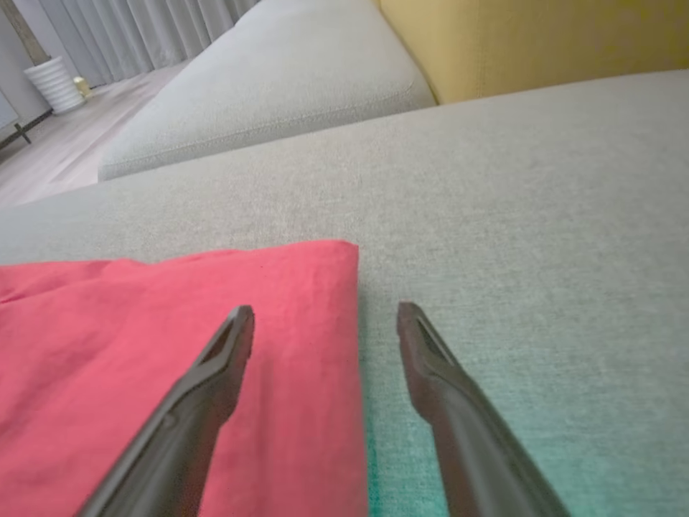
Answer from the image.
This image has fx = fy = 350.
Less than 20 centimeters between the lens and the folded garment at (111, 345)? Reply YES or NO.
YES

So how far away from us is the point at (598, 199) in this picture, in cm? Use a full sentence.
The depth of the point at (598, 199) is 18.6 centimeters.

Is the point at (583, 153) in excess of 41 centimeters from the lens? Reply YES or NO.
NO

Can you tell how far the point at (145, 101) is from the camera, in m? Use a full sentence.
The distance between the lens and the point at (145, 101) is 2.410 meters.

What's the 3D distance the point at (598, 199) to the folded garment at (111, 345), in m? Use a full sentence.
The real-world distance between the point at (598, 199) and the folded garment at (111, 345) is approximately 0.231 meters.

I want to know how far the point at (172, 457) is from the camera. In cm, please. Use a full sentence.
The camera sees the point at (172, 457) at a depth of 6.0 centimeters.

